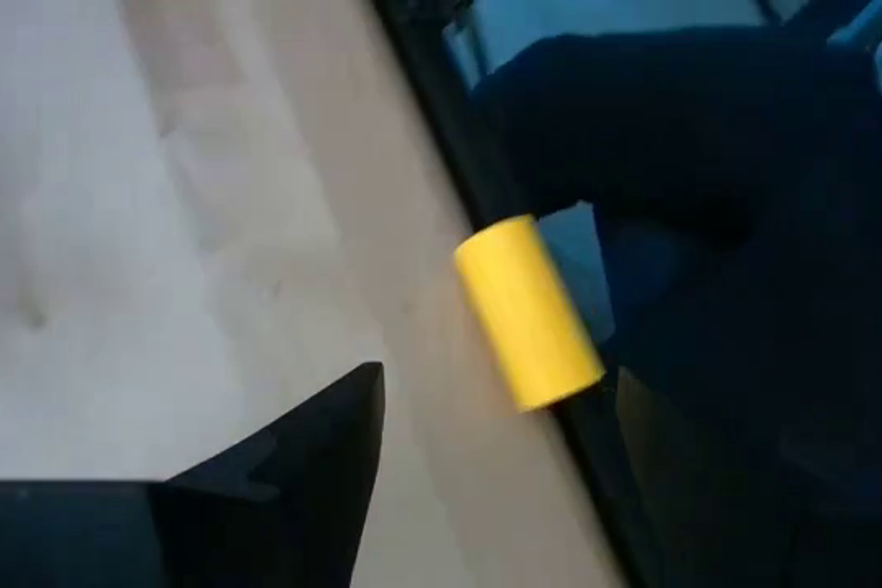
From the image, the width of the yellow cylinder is estimated at 3cm.
At its longest, the yellow cylinder measures roughly 6cm.
